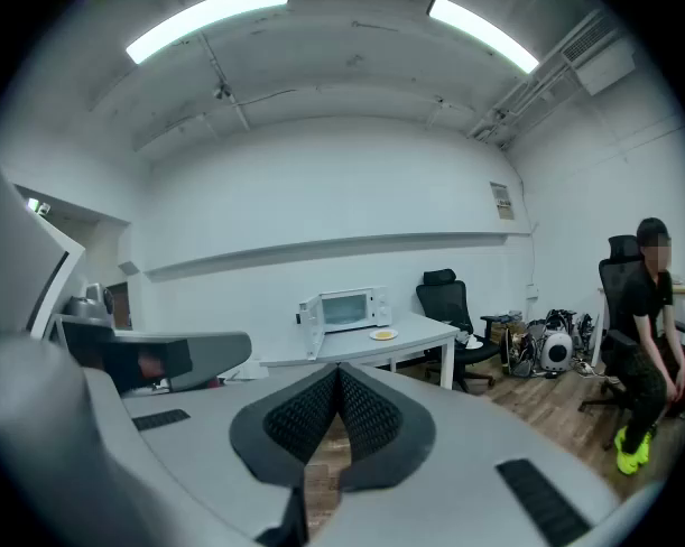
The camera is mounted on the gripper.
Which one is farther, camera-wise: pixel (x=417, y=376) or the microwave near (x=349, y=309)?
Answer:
pixel (x=417, y=376)
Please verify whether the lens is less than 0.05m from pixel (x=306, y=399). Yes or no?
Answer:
no
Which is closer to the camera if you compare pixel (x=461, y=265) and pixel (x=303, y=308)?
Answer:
Pixel (x=303, y=308) is the nearer one.
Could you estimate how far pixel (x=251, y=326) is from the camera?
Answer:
Estimated at 1.62m.
